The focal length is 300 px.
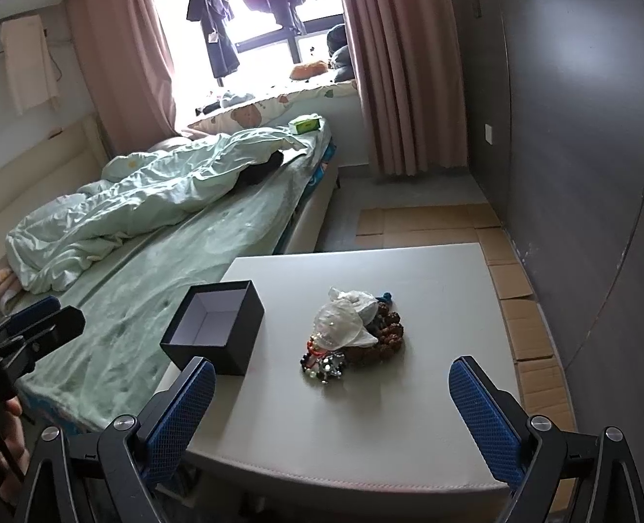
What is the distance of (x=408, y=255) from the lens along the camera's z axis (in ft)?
1.474

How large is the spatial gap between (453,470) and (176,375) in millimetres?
349

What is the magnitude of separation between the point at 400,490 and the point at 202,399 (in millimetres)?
202

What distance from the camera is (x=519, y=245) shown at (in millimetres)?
964

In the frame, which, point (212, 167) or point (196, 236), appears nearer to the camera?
point (196, 236)

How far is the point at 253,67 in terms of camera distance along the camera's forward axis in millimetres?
2310

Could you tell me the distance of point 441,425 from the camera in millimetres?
233

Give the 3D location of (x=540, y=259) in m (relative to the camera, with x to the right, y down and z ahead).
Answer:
(0.705, -0.016, 0.785)

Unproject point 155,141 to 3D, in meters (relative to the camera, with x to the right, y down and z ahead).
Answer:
(-1.188, -0.873, 1.793)

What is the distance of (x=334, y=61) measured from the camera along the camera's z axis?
4.952ft

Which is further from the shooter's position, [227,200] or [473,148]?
[473,148]

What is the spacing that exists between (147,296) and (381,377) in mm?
471

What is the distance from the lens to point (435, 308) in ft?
1.157

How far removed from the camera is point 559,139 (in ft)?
1.845

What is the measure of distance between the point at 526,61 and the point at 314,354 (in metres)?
0.996

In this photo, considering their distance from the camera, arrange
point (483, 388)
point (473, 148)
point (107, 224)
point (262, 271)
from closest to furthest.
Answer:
1. point (483, 388)
2. point (262, 271)
3. point (107, 224)
4. point (473, 148)

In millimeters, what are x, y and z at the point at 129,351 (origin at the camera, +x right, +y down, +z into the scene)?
(-323, 145, 411)

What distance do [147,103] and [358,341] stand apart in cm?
216.4

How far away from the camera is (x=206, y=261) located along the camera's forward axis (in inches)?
22.96

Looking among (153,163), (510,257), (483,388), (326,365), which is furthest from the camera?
(153,163)

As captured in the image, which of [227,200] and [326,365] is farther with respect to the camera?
[227,200]

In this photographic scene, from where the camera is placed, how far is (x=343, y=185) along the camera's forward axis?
183.3 cm

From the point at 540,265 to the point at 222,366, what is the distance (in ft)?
3.116
